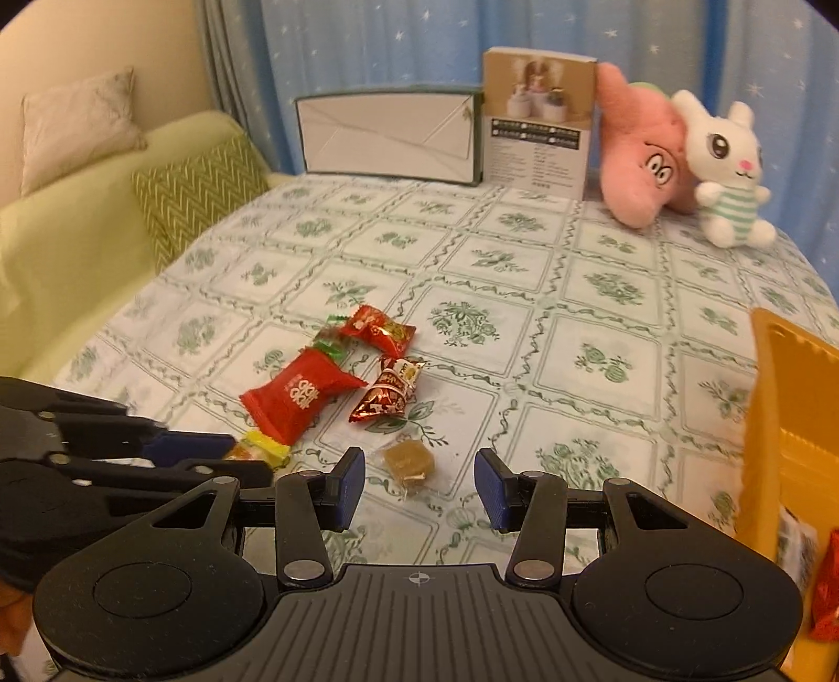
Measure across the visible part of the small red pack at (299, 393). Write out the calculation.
Actual size ≈ 5.9 cm
Edges: (258, 427), (335, 364)
Size in the image = √((335 - 258)² + (427 - 364)²) = 99 px
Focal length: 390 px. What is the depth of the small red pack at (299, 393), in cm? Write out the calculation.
Depth = focal length × actual size / size in the image = 390 × 5.9 / 99 = 23.2 cm
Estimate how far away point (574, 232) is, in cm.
36.7
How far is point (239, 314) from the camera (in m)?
0.31
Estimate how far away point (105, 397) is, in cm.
24.8
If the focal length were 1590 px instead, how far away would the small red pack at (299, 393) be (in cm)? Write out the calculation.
Depth = focal length × actual size / size in the image = 1590 × 5.9 / 99 = 94.8 cm
